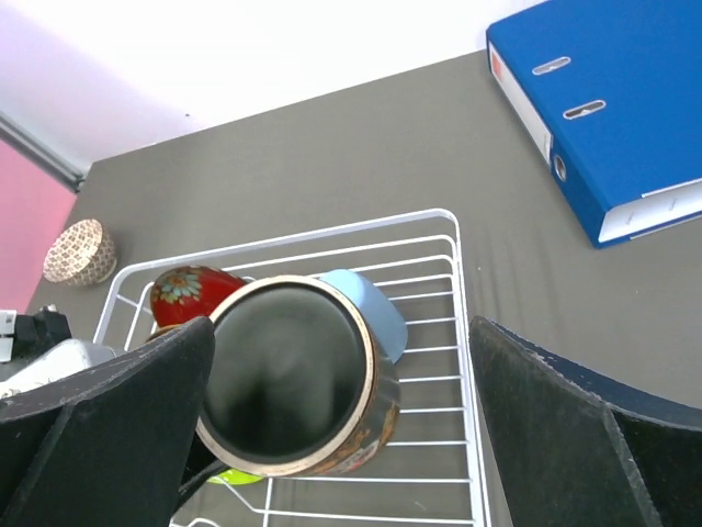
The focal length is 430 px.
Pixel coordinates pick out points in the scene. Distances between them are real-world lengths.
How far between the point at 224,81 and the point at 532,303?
602 millimetres

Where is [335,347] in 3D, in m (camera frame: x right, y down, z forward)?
(-0.008, 0.041, 0.221)

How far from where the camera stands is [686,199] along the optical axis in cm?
40.0

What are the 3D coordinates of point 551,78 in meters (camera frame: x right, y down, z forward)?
(0.221, -0.208, 0.470)

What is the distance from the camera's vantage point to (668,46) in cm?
44.2

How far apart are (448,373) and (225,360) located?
261mm

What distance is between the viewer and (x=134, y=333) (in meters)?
0.611

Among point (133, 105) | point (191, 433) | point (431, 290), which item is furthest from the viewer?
point (133, 105)

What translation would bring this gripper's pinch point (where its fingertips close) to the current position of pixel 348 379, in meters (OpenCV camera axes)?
(0.002, 0.035, 0.064)

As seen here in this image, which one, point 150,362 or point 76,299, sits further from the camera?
point 76,299

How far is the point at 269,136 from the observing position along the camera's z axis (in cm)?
72.3

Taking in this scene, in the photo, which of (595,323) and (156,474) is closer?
(156,474)

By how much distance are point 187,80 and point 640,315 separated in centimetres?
73.2

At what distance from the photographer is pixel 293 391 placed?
21.7 cm

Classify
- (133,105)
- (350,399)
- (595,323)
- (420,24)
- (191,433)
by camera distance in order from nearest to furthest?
(191,433), (350,399), (595,323), (420,24), (133,105)

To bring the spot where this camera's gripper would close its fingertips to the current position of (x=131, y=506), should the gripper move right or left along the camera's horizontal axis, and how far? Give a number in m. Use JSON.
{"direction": "left", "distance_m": 0.044}

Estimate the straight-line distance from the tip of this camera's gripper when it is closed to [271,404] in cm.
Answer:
9.1

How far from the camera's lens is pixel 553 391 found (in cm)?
9.0

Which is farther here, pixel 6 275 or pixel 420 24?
pixel 6 275

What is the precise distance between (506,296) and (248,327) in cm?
30.3

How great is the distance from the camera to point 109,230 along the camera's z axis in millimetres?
757

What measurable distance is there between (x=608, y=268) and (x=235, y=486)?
0.442m

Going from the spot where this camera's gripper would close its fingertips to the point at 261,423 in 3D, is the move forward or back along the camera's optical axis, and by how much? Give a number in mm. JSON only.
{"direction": "forward", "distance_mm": 64}

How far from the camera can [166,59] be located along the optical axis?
69.0 cm

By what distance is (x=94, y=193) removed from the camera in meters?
0.835

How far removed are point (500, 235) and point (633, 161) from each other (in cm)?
14.3

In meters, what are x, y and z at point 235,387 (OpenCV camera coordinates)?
(-0.060, 0.062, 0.224)
